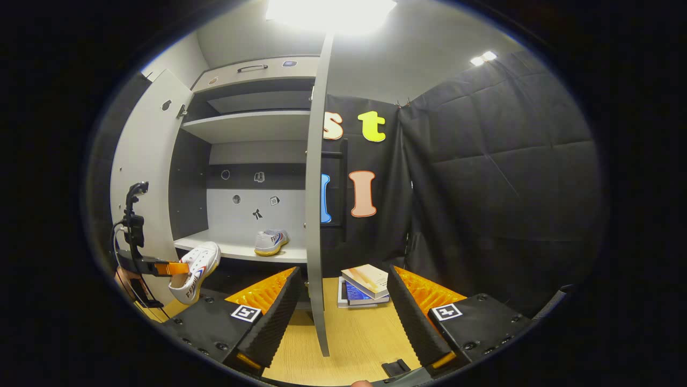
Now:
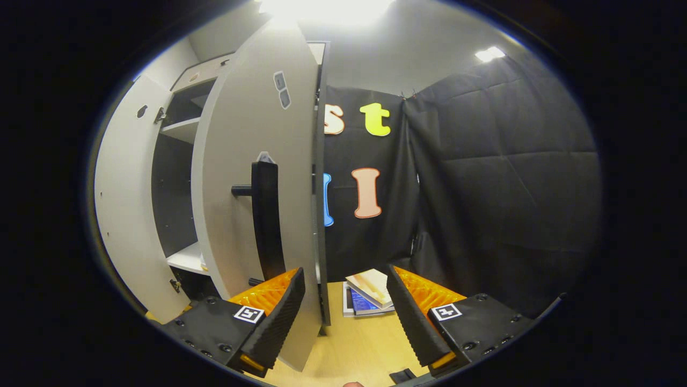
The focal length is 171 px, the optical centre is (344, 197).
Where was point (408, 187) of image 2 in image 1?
[402, 189]
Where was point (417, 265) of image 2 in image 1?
[411, 263]
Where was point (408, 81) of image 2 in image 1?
[404, 90]
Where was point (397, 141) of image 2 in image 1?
[392, 146]
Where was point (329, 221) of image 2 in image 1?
[327, 219]
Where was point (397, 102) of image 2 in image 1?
[393, 110]
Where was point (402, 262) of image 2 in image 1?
[397, 260]
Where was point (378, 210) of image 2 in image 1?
[373, 210]
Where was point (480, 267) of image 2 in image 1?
[471, 261]
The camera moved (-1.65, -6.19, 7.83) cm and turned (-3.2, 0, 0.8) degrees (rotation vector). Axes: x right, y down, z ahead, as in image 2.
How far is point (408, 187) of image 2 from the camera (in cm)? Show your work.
In image 1: (402, 189)
Lens distortion: small
Without the rotation = (402, 189) rotated by (3.2, 0, -0.8) degrees = (402, 179)
Disparity in y = 179 - 187 = -8 px, too small to triangulate
Depth by eye ≈ 108.5 cm
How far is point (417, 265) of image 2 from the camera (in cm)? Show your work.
In image 1: (411, 263)
Lens distortion: too large to triangulate
Depth by eye ≈ 100.9 cm
